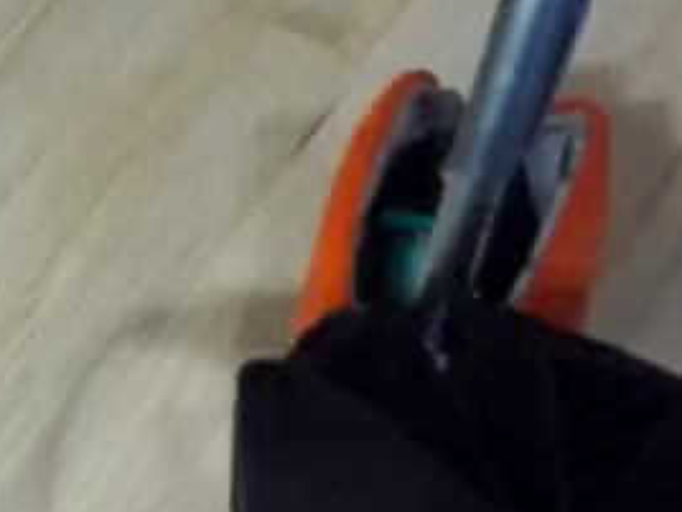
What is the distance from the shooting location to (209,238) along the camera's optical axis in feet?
1.305

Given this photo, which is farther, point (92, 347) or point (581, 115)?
point (92, 347)

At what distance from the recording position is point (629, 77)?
1.364 ft

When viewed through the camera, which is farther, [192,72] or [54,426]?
[192,72]

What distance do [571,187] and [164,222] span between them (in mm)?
171

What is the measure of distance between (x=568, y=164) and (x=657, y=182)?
93 millimetres

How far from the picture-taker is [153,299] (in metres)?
0.392

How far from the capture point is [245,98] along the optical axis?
0.410 metres

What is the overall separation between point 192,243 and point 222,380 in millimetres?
61

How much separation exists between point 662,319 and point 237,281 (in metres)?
0.174

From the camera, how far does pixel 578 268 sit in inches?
12.57

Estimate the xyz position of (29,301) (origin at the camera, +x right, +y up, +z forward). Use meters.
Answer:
(-0.136, -0.020, 0.390)

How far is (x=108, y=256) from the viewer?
395 millimetres

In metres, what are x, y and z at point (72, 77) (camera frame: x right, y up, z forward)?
(-0.122, 0.081, 0.410)

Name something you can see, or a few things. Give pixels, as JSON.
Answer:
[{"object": "silver pen", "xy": [505, 92]}]

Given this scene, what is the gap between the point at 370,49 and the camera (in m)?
0.415

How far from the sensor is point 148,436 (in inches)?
15.02
